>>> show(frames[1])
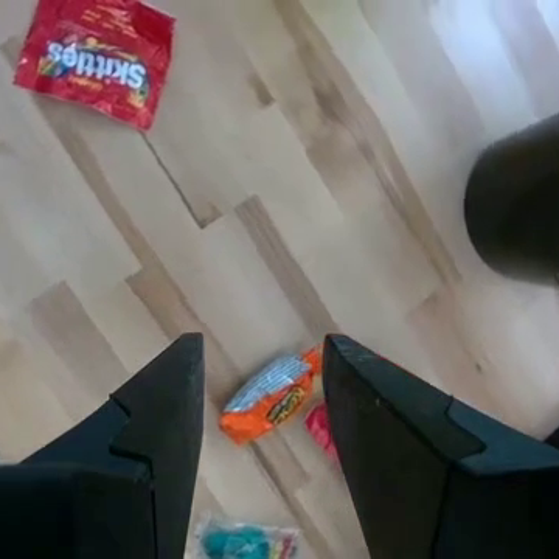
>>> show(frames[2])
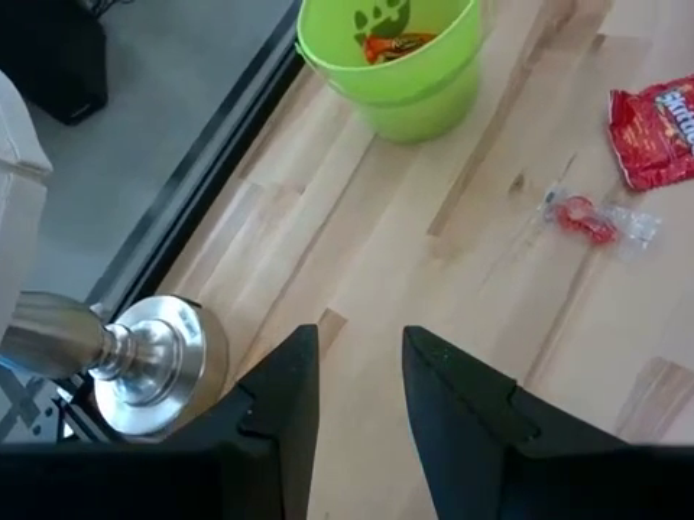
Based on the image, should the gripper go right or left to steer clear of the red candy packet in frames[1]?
right
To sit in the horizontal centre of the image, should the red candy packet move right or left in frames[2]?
left
